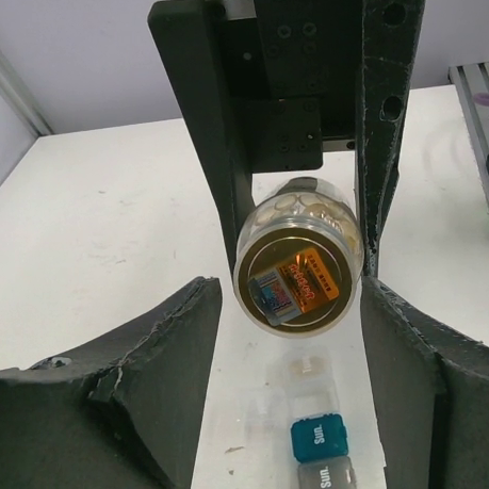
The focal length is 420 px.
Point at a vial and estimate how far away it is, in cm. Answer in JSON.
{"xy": [300, 243], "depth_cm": 13.1}
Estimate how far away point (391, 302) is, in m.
0.116
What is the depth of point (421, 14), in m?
0.144
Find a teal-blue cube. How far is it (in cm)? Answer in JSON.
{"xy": [320, 438], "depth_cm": 30.0}
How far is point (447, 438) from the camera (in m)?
0.067
